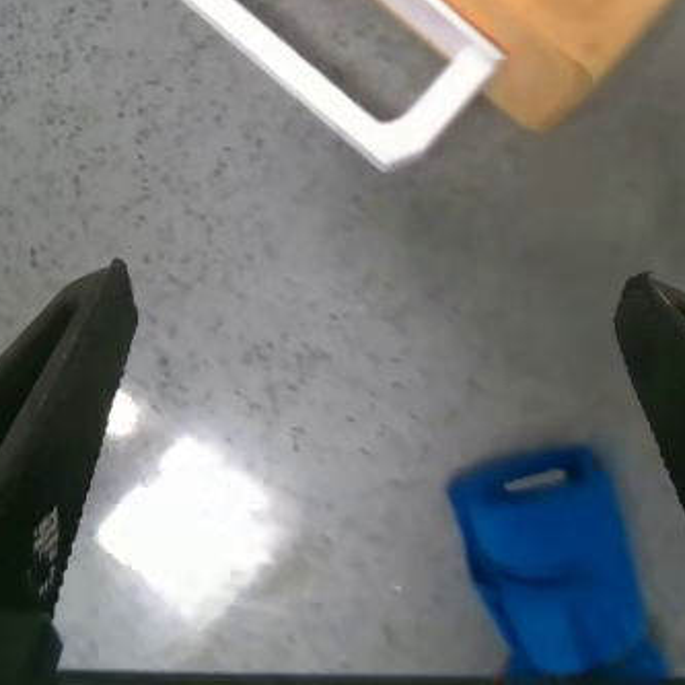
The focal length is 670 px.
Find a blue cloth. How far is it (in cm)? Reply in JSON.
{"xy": [542, 531], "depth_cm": 25.2}
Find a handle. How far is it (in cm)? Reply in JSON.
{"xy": [395, 140], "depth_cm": 25.2}
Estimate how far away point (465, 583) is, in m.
0.30
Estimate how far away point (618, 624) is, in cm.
25.4
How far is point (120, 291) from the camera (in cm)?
11.7
